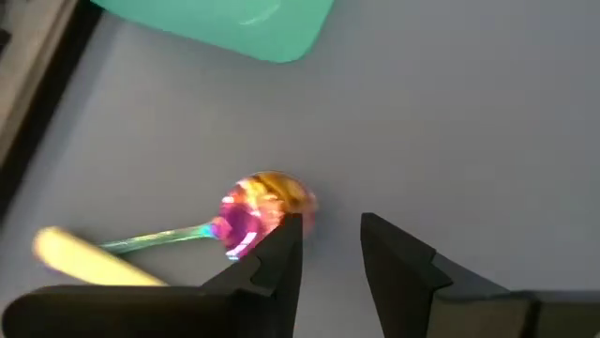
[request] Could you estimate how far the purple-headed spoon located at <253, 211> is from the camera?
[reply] 5.5 inches
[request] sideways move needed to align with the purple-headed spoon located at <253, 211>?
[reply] Left by 1.3 inches
